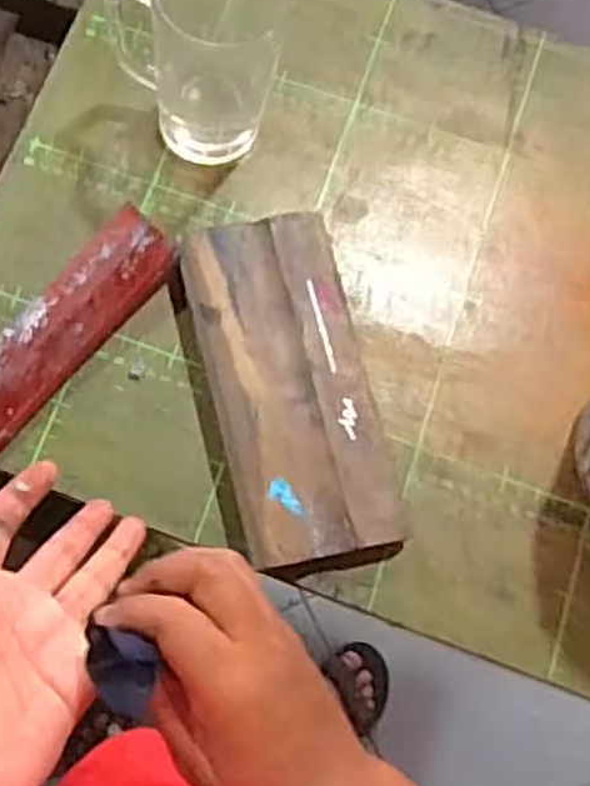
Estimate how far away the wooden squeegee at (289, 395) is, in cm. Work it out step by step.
Endpoints: (244, 221), (326, 572)
Real size ≈ 20.8 cm
Apparent size = √((326 - 244)² + (572 - 221)²) = 360 px
Focal length ≈ 920 px
Distance from the camera = focal length × real size / apparent size = 920 × 20.8 / 360 = 53.2 cm
